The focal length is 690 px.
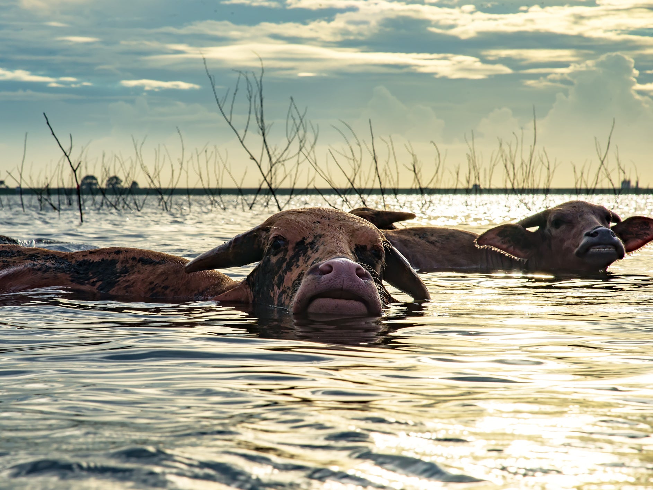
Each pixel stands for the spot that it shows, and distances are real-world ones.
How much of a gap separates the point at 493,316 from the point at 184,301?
8.64 ft

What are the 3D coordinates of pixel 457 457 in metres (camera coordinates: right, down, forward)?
(0.38, 0.61, 1.97)

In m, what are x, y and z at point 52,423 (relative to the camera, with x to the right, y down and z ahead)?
(-0.90, 0.59, 2.26)

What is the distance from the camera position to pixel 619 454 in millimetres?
2018

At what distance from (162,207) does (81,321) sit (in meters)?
30.4

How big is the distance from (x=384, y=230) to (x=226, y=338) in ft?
23.6

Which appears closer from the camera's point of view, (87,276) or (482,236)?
(87,276)

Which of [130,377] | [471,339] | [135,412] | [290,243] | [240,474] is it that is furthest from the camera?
[290,243]

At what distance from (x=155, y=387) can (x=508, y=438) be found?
1.45 metres

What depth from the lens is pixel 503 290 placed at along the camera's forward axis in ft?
24.3

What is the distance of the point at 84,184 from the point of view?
60.5 feet

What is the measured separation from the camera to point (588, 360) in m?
3.49

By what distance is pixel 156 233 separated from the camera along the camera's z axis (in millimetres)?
15859

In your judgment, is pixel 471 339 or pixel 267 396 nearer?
pixel 267 396

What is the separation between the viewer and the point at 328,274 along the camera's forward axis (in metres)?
4.55

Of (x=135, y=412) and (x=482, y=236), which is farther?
(x=482, y=236)

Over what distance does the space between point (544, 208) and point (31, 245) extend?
26.9m

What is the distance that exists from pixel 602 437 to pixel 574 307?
3925 millimetres

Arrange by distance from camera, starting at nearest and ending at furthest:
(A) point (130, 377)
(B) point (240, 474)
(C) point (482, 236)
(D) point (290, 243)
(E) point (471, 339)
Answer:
(B) point (240, 474) → (A) point (130, 377) → (E) point (471, 339) → (D) point (290, 243) → (C) point (482, 236)

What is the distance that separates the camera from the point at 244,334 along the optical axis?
427cm

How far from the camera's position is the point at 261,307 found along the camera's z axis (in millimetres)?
5469

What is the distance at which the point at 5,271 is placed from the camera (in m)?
6.24

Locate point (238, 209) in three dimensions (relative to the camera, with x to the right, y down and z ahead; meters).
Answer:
(-4.46, -1.80, 34.78)
